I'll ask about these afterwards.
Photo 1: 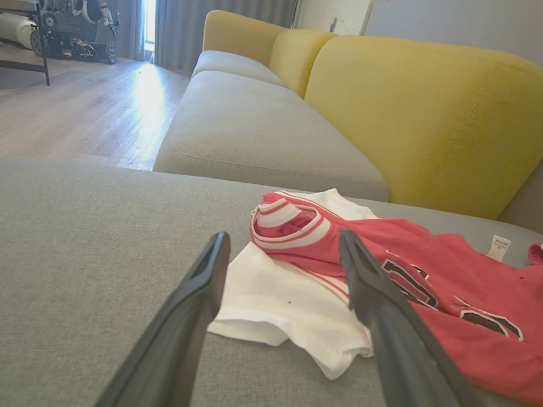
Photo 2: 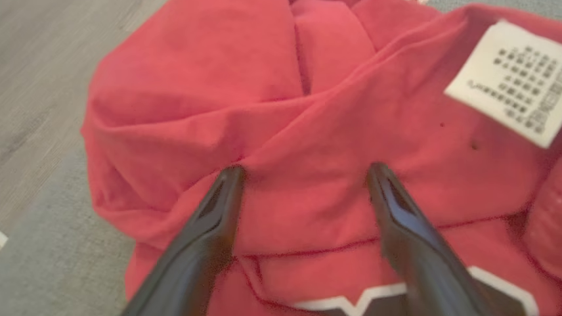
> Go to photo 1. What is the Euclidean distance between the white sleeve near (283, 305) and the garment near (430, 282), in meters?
about 0.154 m
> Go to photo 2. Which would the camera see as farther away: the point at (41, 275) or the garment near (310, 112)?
the point at (41, 275)
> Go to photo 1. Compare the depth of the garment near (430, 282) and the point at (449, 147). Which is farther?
the point at (449, 147)
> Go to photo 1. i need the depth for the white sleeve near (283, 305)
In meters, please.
about 0.219 m
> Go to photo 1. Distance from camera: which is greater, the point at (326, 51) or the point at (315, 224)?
the point at (326, 51)
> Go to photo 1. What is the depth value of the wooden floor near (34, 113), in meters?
about 1.366 m
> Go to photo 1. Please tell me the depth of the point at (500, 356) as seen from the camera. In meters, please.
about 0.198 m
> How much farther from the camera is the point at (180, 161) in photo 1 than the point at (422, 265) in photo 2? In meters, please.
0.498 m
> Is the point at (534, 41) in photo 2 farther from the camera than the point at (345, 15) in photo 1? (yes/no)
no
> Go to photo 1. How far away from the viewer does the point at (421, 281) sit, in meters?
about 0.247 m
